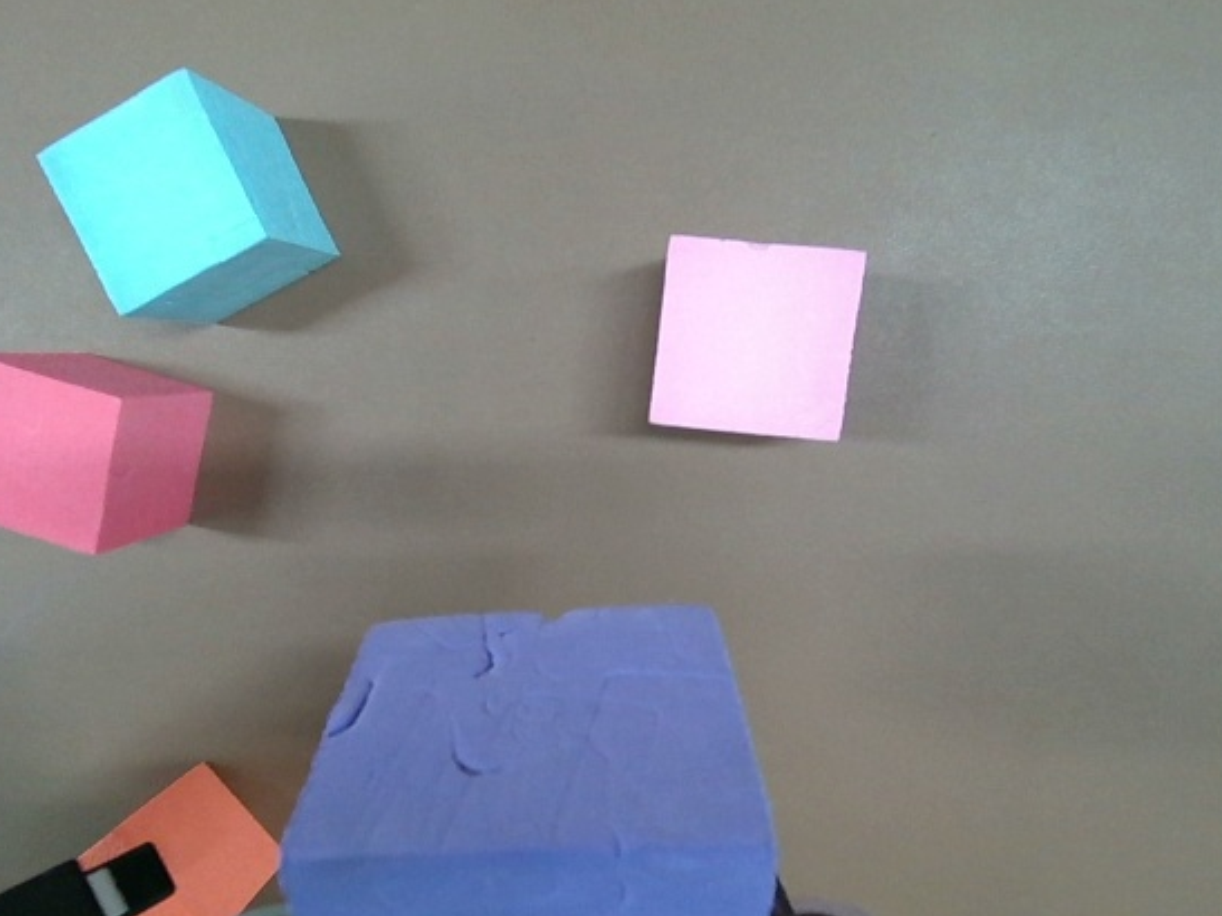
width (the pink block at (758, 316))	0.06 metres
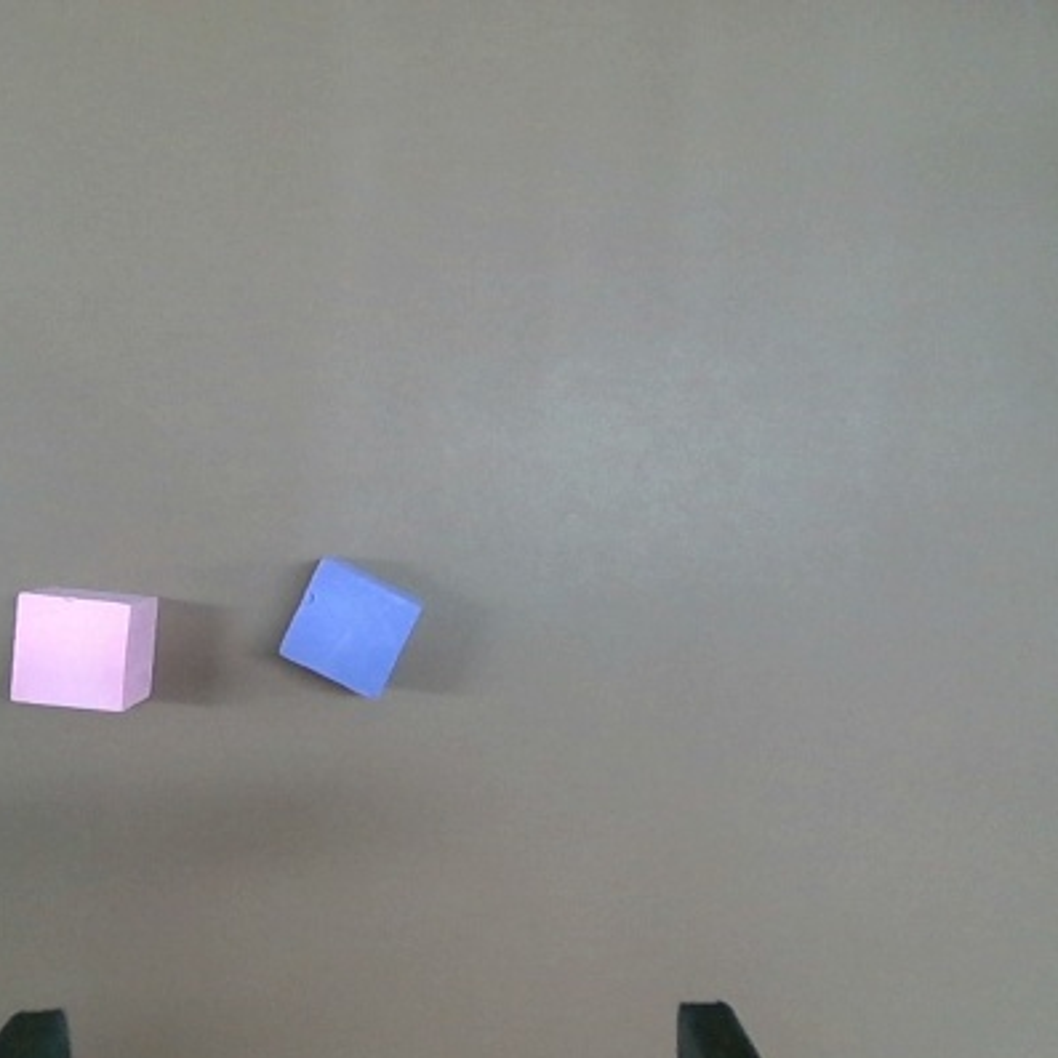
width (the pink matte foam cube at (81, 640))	0.07 metres
